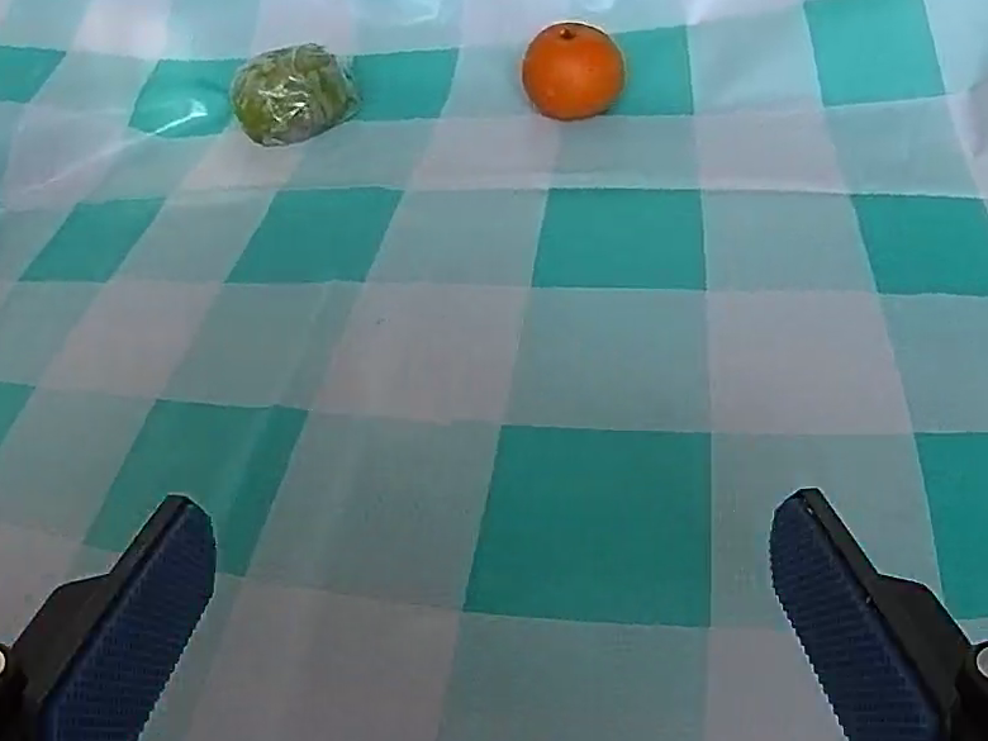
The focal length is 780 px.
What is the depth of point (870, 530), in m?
0.171
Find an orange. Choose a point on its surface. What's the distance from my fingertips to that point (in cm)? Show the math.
Where the fingertips would meet: pixel (505, 513), depth ~ 12.9 cm
Orange: pixel (571, 72), depth ~ 31.3 cm
Forward = object depth - fingertip depth = 31.3 - 12.9 = 18.4 cm
Right of the fingertips ~ 2.9 cm
Down from the fingertips ~ -12.9 cm
Total distance = sqrt(forward**2 + right**2 + down**2) = sqrt(18.4**2 + 2.9**2 + (-12.9)**2) = 22.7 cm
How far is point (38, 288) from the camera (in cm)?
29.3
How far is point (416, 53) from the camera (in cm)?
38.3
